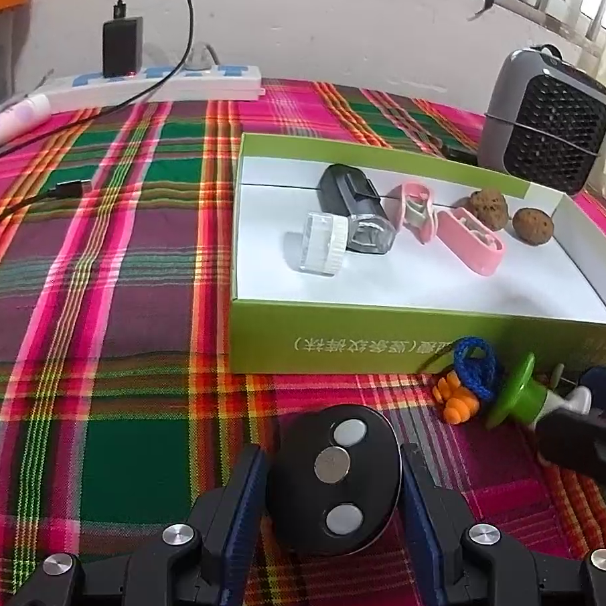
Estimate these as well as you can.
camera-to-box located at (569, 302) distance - 223 mm
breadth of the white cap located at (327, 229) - 19 mm
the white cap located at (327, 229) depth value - 171 mm
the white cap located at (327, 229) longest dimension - 27 mm
